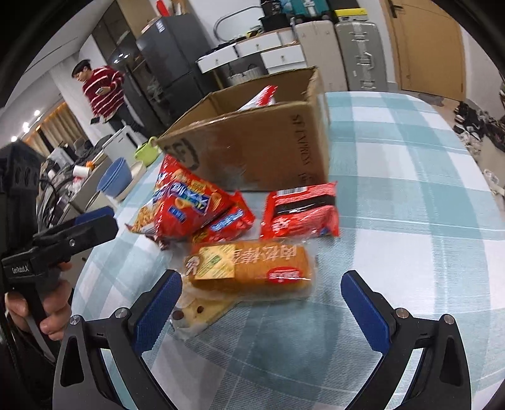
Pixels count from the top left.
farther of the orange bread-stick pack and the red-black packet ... red-black packet
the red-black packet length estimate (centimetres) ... 6.6
